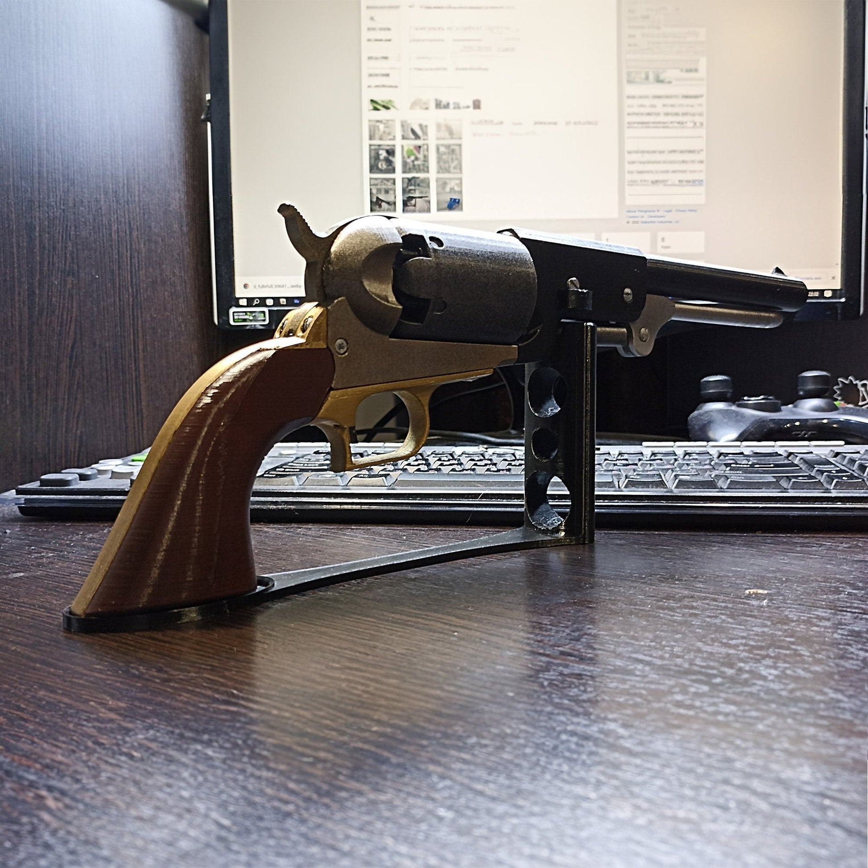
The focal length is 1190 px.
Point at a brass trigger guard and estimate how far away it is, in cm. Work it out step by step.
Location: (351, 401)
Opposite edges: (328, 439), (493, 369)
Span in pixels = sqrt((493 - 328)**2 + (439 - 369)**2) = 179 px
Actual span ~ 7.4 cm
Distance = focal length * actual span / span in pixels = 1190 * 7.4 / 179 = 49.2 cm
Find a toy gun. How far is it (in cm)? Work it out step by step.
Location: (403, 351)
Opposite edges: (64, 616), (788, 278)
Span in pixels = sqrt((788 - 64)**2 + (616 - 278)**2) = 799 px
Actual span ~ 32.9 cm
Distance = focal length * actual span / span in pixels = 1190 * 32.9 / 799 = 49.0 cm
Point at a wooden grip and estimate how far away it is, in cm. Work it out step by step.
Location: (206, 483)
Opposite edges: (117, 613), (297, 337)
Span in pixels = sqrt((297 - 117)**2 + (613 - 337)**2) = 330 px
Actual span ~ 12.4 cm
Distance = focal length * actual span / span in pixels = 1190 * 12.4 / 330 = 44.7 cm
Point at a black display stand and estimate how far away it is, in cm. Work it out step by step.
Location: (541, 521)
Opposite edges: (68, 629), (593, 425)
Span in pixels = sqrt((593 - 68)**2 + (629 - 425)**2) = 563 px
Actual span ~ 26.6 cm
Distance = focal length * actual span / span in pixels = 1190 * 26.6 / 563 = 56.2 cm
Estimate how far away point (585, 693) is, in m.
0.381
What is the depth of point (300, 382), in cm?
46.9
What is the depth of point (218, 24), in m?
0.834
